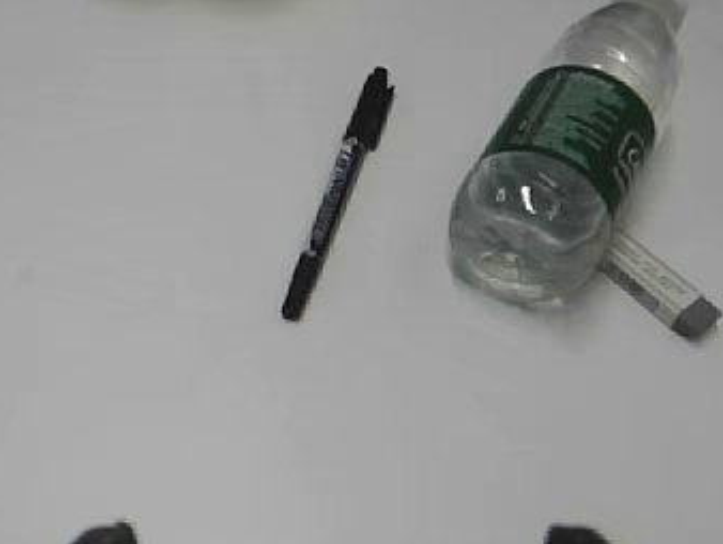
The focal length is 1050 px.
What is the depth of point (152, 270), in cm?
42.8
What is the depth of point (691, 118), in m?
0.48
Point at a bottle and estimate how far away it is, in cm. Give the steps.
Location: (537, 202)
Edges: (516, 105), (640, 168)
Apparent size = sqrt((640 - 516)^2 + (168 - 105)^2) = 139 px
Actual size: about 5.4 cm
Distance = focal length * actual size / apparent size = 1050 * 5.4 / 139 = 40.8 cm
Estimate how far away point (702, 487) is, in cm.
37.9
